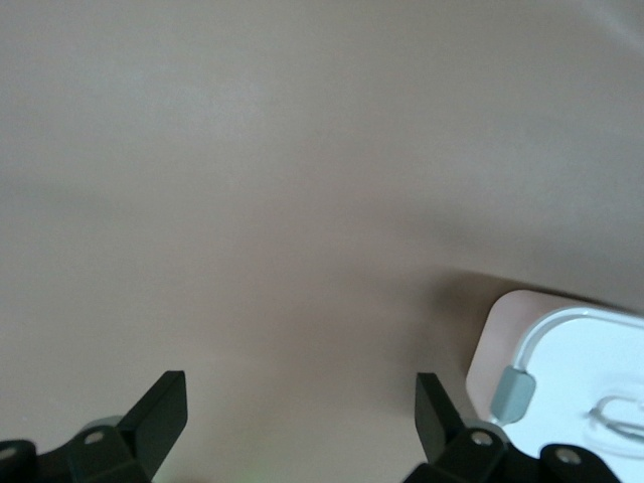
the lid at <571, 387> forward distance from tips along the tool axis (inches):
10.6
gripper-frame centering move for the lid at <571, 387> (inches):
right 11.5 and down 4.9
